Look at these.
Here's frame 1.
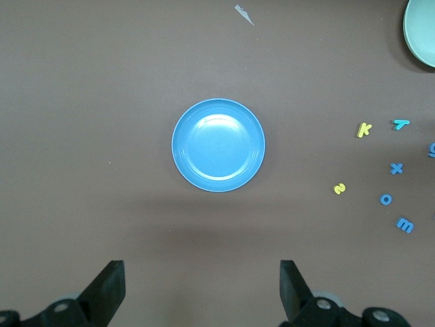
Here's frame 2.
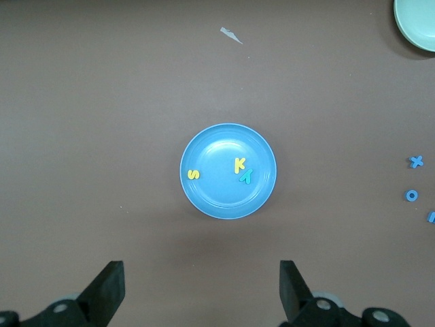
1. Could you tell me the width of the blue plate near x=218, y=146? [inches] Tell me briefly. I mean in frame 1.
7.8 in, roughly.
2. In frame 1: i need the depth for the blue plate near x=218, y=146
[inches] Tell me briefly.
The blue plate near x=218, y=146 sits about 22.6 in away.
